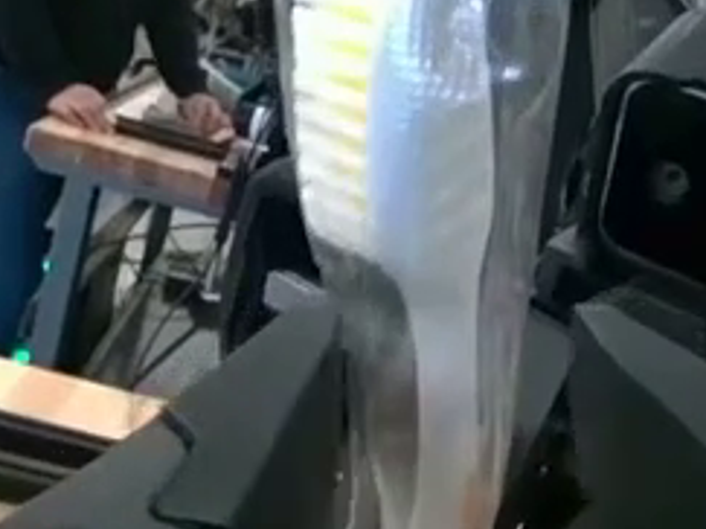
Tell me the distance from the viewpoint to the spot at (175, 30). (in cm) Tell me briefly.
The depth of the spot at (175, 30) is 182.3 centimetres.
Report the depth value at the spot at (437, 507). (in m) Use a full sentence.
From the viewpoint of this photo, the spot at (437, 507) is 0.101 metres away.
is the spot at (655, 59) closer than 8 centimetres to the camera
no
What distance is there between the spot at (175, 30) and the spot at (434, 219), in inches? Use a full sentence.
A straight line from the spot at (175, 30) to the spot at (434, 219) would be 72.0 inches long.
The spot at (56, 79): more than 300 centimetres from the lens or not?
no
